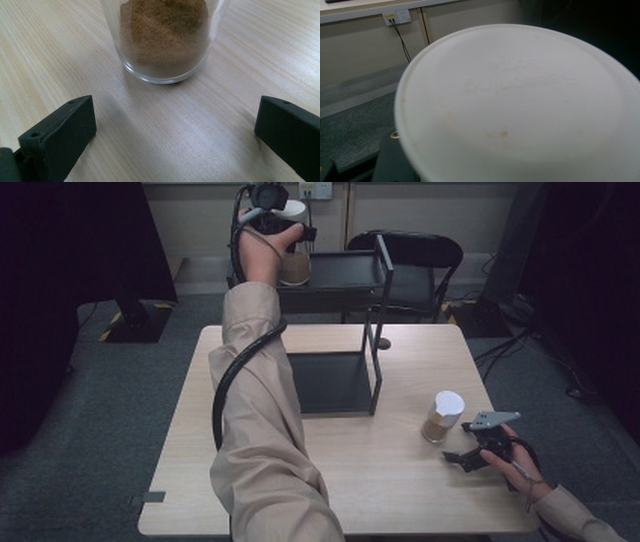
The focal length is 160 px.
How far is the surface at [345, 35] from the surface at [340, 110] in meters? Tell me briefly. Approximately 0.59 metres.
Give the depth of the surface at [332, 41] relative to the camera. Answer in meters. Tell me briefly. About 1.12 metres.
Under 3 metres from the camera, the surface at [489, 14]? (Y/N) Y
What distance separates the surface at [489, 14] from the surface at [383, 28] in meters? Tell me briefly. 0.88 metres or so.
